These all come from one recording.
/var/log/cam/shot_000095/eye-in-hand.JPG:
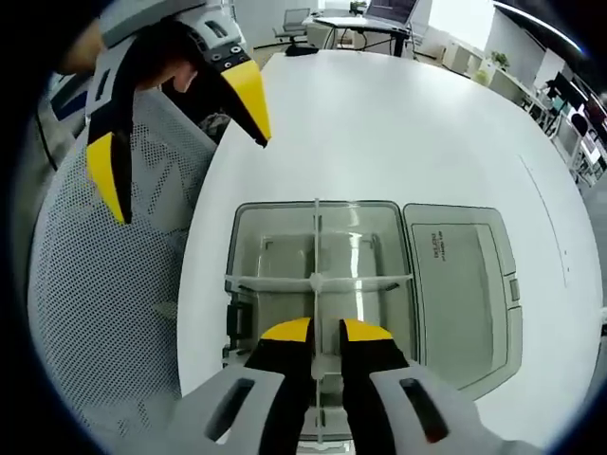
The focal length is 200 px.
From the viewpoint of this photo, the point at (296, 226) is 16.5 cm away.
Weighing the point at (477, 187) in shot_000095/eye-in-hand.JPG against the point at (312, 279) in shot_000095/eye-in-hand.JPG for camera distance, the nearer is the point at (312, 279) in shot_000095/eye-in-hand.JPG.
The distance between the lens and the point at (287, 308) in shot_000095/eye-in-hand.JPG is 15.0 cm.
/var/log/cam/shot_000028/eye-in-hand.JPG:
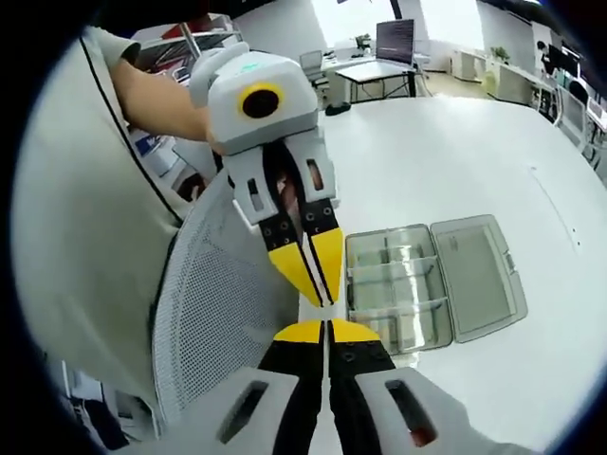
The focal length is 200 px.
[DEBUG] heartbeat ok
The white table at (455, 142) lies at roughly 38.8 cm from the camera.
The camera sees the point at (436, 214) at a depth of 29.9 cm.
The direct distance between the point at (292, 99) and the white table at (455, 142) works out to 48.7 cm.
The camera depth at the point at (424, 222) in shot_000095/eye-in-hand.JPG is 14.2 cm.
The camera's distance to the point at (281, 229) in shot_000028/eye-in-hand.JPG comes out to 13.2 cm.
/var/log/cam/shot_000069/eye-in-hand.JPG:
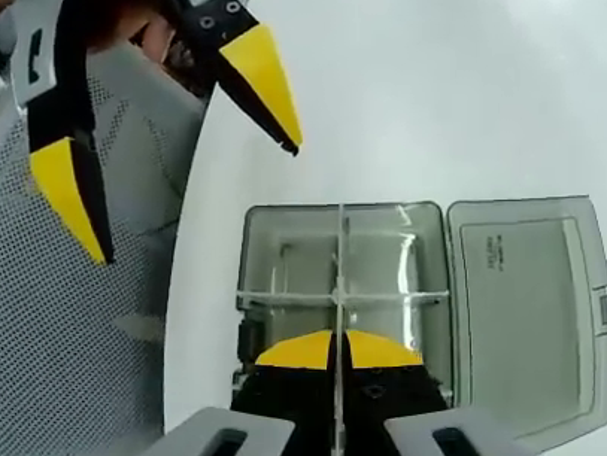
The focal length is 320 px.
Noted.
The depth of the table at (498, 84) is 24.4 cm.
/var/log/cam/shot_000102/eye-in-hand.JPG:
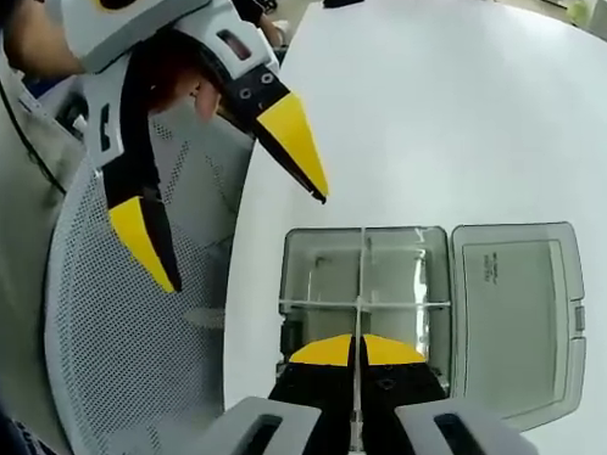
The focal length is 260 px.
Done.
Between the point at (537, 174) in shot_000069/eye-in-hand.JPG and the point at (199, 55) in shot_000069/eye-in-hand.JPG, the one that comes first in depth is the point at (199, 55) in shot_000069/eye-in-hand.JPG.
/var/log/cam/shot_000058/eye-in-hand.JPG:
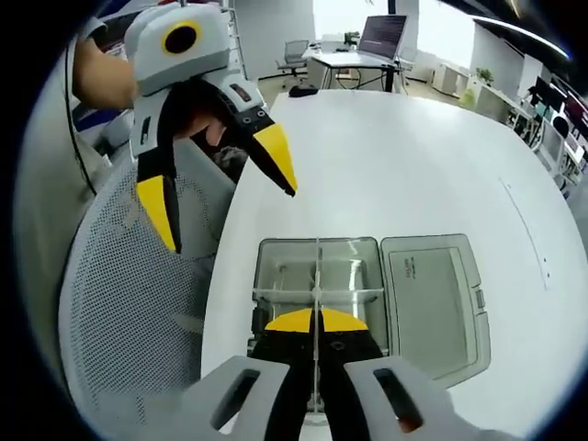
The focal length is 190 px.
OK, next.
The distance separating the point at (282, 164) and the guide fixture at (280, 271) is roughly 13.8 cm.
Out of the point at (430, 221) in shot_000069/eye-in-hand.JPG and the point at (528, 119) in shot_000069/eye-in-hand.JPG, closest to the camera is the point at (430, 221) in shot_000069/eye-in-hand.JPG.
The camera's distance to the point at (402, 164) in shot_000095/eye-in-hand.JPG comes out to 21.1 cm.
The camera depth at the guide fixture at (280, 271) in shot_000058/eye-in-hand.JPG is 21.9 cm.
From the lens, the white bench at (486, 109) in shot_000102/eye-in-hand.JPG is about 22.8 cm away.
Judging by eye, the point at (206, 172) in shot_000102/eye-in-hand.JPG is 27.8 cm from the camera.
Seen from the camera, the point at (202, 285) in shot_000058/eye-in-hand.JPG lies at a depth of 24.2 cm.
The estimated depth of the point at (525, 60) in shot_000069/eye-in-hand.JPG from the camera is 24.9 cm.
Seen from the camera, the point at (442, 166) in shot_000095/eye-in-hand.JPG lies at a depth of 21.2 cm.
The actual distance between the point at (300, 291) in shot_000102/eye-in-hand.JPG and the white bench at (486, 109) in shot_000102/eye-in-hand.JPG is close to 29.5 cm.
